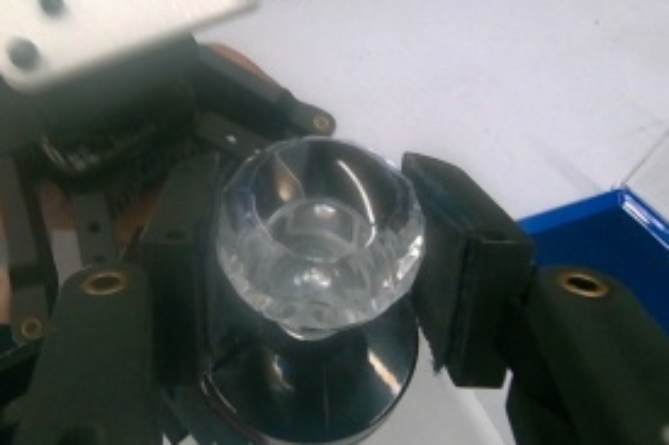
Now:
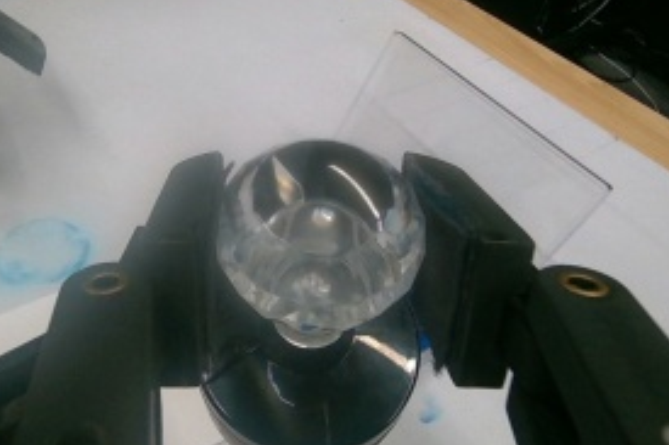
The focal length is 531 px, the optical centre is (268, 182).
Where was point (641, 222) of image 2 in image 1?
out of view
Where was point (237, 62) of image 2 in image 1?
[474, 73]
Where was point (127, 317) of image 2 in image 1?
on the gripper
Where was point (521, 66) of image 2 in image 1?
out of view
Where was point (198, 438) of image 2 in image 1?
out of view
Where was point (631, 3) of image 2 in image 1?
out of view
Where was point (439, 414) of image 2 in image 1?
out of view
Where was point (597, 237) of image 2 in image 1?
out of view
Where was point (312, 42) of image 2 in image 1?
[563, 49]
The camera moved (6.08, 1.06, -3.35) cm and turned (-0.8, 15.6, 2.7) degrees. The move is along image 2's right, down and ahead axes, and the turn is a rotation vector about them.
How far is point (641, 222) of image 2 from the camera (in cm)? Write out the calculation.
In image 1: out of view, so can't triangulate
Estimated depth ≈ 33.0 cm
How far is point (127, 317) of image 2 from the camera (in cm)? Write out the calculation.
In image 1: it moves with the camera, so can't triangulate
Estimated depth ≈ 6.4 cm
